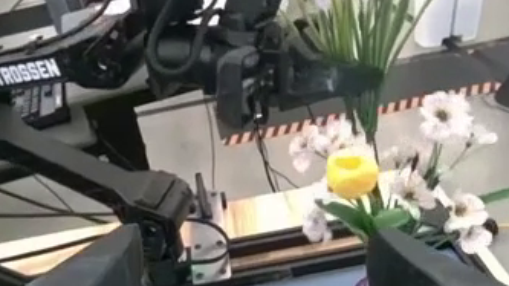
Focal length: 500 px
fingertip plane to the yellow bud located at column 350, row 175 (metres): 0.206
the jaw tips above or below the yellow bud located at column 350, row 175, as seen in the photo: below
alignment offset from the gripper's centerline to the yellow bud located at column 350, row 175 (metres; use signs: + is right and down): 0.079, 0.066
